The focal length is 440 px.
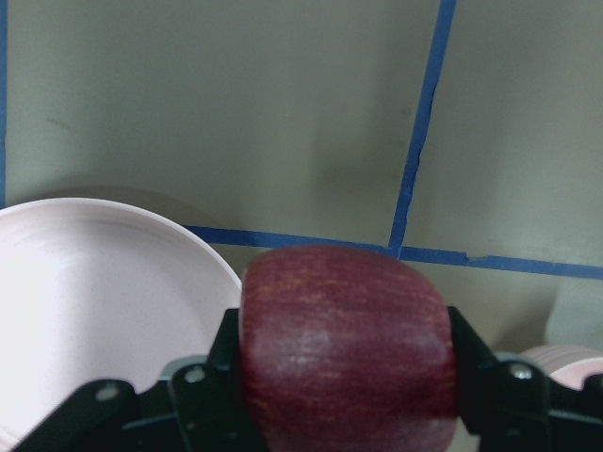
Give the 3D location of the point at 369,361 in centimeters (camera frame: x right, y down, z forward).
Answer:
(1.7, 3.9, 12.4)

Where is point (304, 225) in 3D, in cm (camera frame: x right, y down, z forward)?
(-0.3, 0.1, 28.2)

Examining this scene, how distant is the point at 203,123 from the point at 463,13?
0.560ft

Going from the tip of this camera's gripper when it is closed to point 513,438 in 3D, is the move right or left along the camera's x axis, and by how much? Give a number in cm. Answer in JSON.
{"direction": "right", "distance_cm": 2.5}

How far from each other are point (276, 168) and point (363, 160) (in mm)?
55

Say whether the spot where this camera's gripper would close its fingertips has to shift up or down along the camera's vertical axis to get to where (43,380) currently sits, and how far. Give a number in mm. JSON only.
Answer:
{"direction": "down", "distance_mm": 58}

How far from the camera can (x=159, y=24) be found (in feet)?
0.786

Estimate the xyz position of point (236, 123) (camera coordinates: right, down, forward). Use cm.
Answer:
(-4.2, -5.9, 26.0)

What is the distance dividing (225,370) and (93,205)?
0.155m

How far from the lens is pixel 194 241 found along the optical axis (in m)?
0.241

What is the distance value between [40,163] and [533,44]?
306 millimetres

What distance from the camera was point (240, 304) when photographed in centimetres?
14.0

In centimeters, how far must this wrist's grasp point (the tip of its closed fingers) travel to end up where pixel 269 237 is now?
13.0

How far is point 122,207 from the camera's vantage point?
0.231 m

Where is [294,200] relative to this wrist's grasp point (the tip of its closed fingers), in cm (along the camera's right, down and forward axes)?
(-2.1, -5.4, 11.8)

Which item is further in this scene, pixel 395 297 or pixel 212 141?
pixel 212 141

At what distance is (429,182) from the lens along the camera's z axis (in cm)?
29.1

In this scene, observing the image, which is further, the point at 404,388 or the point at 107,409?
the point at 404,388

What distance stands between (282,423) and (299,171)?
0.176 metres

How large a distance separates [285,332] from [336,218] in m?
0.166

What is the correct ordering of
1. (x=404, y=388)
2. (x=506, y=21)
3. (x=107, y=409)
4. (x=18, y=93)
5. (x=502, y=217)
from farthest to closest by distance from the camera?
(x=502, y=217)
(x=506, y=21)
(x=18, y=93)
(x=404, y=388)
(x=107, y=409)

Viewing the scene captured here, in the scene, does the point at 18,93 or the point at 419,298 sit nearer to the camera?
the point at 419,298

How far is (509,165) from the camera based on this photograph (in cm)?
29.8

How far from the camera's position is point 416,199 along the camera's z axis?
29.2 centimetres

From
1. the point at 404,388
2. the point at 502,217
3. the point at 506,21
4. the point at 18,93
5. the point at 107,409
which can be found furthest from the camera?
the point at 502,217

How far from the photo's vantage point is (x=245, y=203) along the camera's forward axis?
0.892ft

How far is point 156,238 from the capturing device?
25.5 cm
